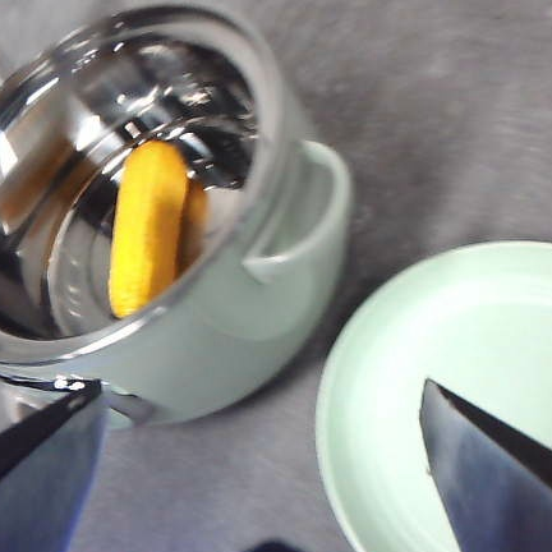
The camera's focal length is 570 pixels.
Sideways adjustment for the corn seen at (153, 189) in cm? 7.0 centimeters left.
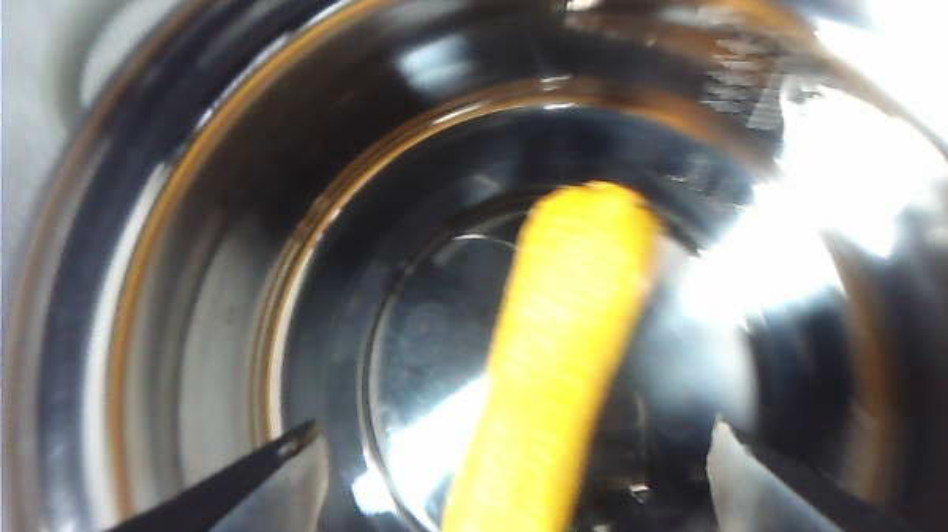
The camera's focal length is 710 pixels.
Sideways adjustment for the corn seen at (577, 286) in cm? 1.7 centimeters right.
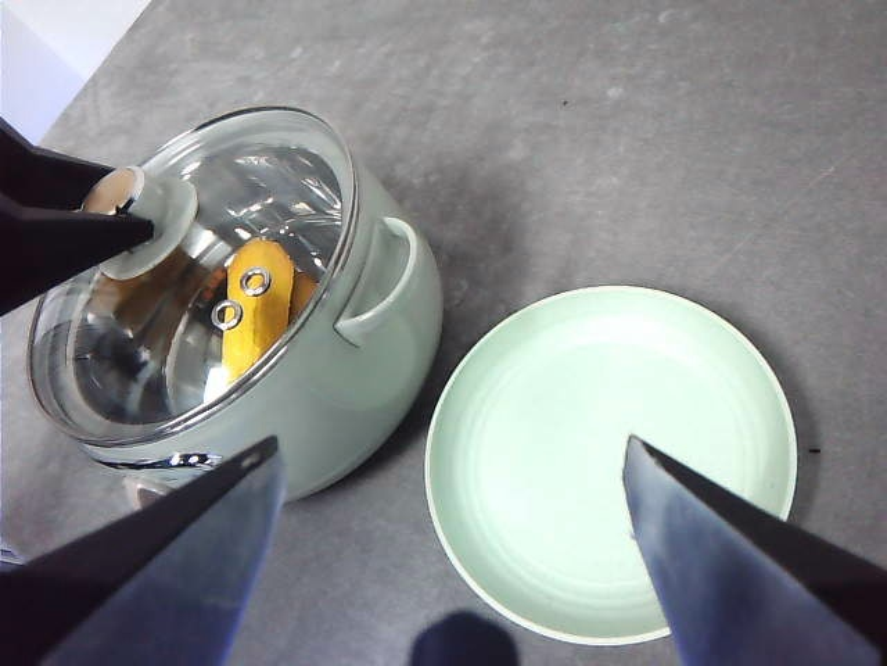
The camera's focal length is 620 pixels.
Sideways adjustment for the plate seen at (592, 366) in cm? 8.7 centimeters right.
